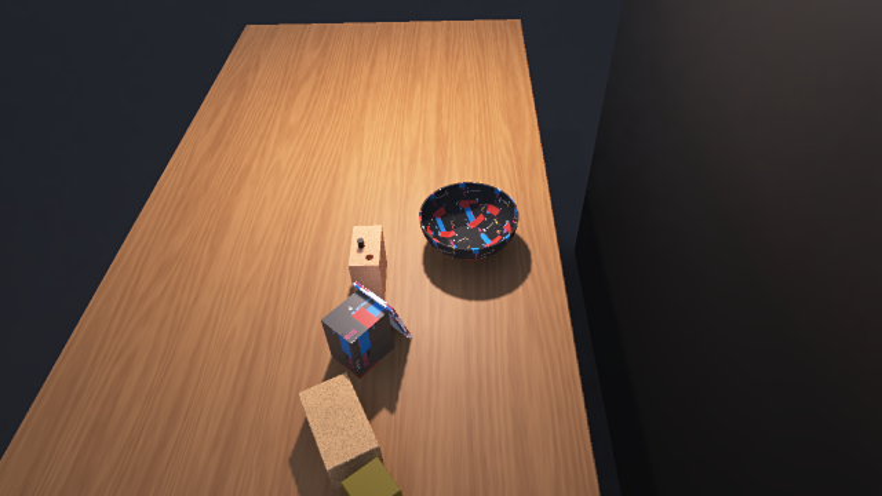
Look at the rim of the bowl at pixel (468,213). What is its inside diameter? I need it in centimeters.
13.8
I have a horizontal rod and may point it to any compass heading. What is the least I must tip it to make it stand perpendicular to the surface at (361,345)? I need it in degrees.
1
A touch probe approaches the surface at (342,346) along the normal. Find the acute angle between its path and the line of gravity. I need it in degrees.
89
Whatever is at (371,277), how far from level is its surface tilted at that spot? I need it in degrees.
90
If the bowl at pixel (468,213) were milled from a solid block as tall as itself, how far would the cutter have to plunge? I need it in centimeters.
5.5
